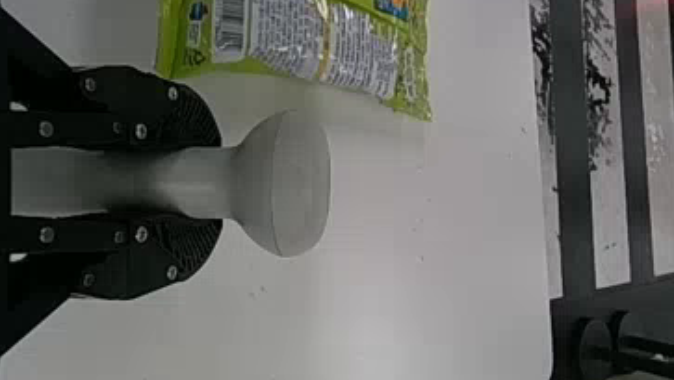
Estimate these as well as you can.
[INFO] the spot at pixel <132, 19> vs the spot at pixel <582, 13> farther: The spot at pixel <582, 13>.
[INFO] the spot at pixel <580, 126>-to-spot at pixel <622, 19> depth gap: 37 cm.
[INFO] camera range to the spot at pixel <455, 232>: 42 cm.
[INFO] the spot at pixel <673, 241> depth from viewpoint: 263 cm.
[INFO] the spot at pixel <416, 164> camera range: 39 cm.
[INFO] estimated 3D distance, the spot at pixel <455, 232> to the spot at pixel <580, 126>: 203 cm.
